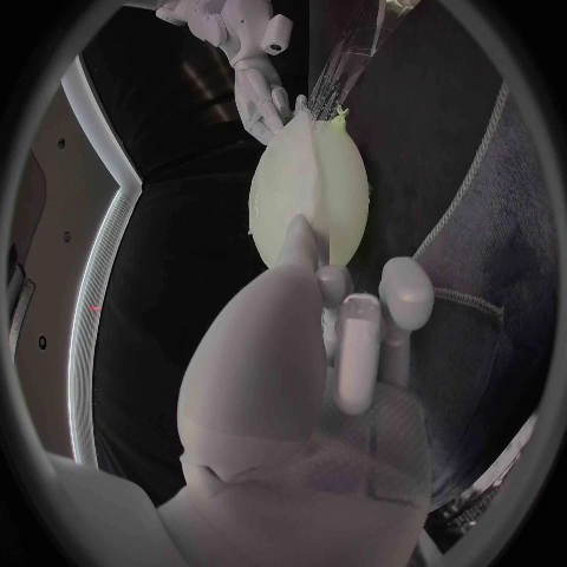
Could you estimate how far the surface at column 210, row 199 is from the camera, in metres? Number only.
0.771
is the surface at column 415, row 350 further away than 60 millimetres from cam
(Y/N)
Y.
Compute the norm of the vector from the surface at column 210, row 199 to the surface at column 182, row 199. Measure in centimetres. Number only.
22.7
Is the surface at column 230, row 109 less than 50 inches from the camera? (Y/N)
Y.
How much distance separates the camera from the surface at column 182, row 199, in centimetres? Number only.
80.3
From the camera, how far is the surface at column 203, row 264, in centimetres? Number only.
67.3
